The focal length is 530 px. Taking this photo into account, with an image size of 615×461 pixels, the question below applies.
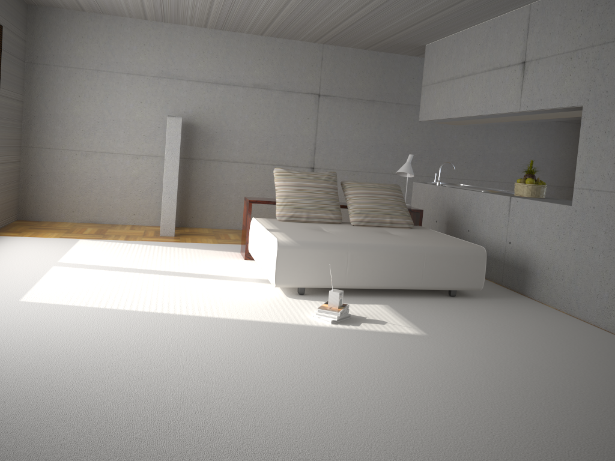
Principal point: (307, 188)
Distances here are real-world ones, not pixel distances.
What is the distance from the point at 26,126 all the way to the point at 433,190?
237 inches

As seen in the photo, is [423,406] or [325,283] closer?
[423,406]

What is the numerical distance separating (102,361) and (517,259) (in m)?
4.39

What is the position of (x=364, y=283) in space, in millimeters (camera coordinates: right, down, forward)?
(536, 888, 4959)

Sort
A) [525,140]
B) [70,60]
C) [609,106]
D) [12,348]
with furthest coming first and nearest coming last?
[525,140], [70,60], [609,106], [12,348]

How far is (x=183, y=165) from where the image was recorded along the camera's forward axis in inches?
329

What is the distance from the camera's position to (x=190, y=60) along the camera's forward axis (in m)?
8.26

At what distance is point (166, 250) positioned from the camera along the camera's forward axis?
6.50 metres

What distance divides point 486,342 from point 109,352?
8.73 ft

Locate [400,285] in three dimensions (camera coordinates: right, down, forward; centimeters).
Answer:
(88, 93, 505)

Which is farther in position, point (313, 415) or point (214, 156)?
point (214, 156)

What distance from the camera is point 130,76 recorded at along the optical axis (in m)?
8.07

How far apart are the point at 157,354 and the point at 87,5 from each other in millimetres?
5947

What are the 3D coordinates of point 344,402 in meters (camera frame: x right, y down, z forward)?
(0.20, 1.14, 2.82)

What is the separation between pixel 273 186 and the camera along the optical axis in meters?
8.74

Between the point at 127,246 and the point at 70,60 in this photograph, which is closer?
the point at 127,246

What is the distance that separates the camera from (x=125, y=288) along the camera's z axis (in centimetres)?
466

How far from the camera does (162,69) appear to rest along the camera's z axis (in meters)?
8.17

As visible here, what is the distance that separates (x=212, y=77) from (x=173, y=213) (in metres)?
2.32

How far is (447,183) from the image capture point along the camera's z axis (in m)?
8.36

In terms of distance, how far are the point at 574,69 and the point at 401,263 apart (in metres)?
2.51

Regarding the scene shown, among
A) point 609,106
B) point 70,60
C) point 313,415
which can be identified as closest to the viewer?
point 313,415

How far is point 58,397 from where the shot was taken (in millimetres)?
2627
